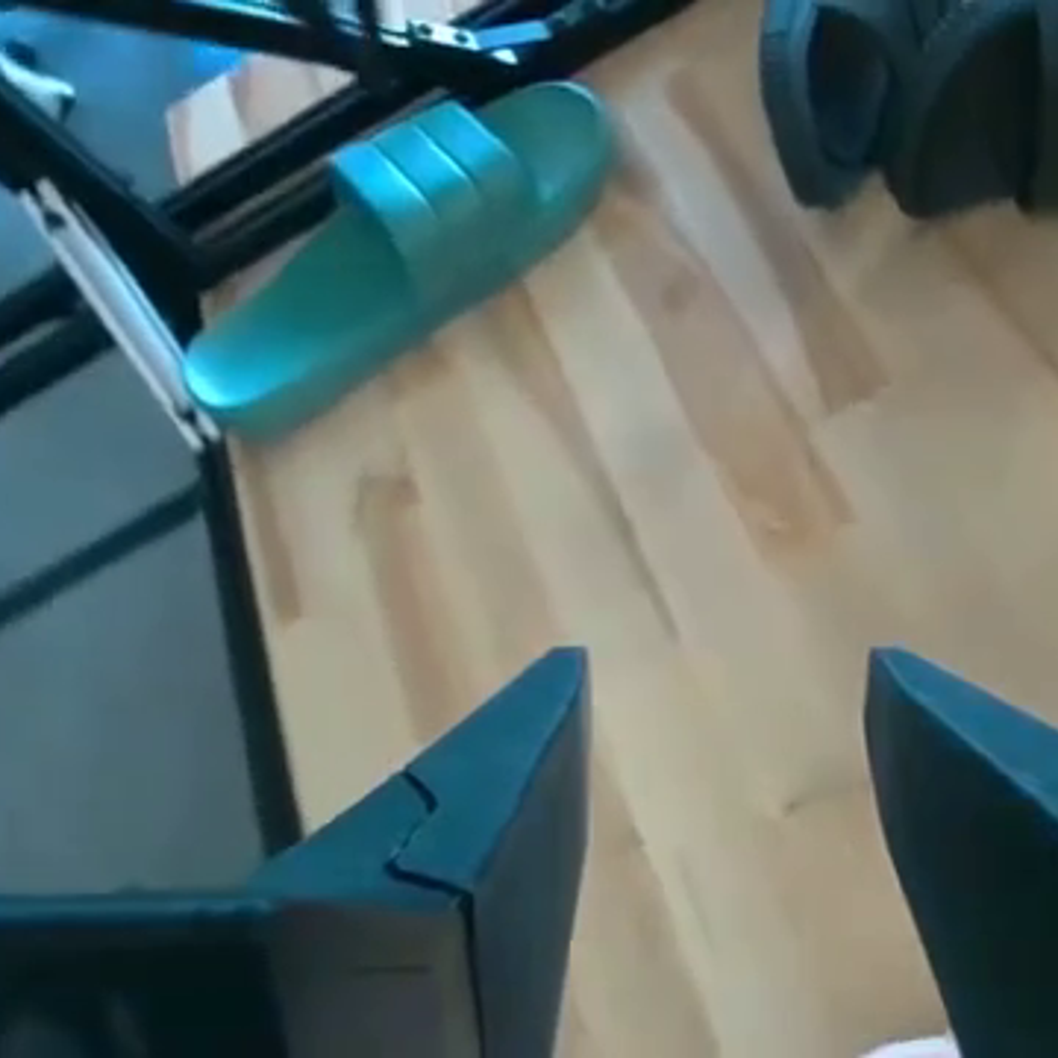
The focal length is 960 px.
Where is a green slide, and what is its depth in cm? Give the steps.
Location: (471, 186)
Edges: (185, 380), (596, 100)
Size in pixels = √((596 - 185)² + (380 - 100)²) = 497 px
Physical size ≈ 25.8 cm
Depth = focal length × physical size / size in pixels = 960 × 25.8 / 497 = 49.8 cm
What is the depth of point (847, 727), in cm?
36.5
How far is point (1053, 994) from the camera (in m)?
0.068
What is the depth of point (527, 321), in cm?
49.2
